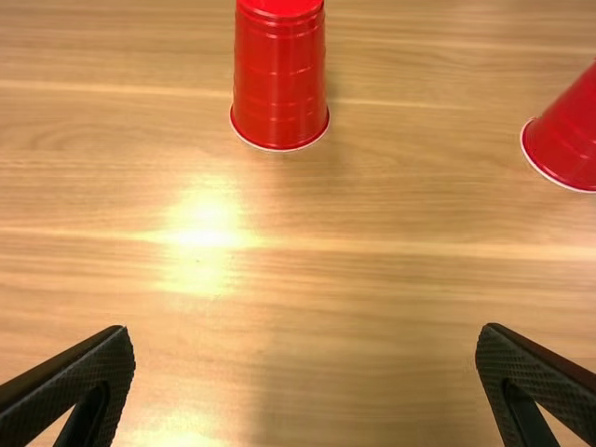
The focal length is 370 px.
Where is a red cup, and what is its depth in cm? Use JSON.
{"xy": [280, 112], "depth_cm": 29.8}
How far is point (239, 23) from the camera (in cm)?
25.8
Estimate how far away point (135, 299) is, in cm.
25.3
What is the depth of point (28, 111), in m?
0.34
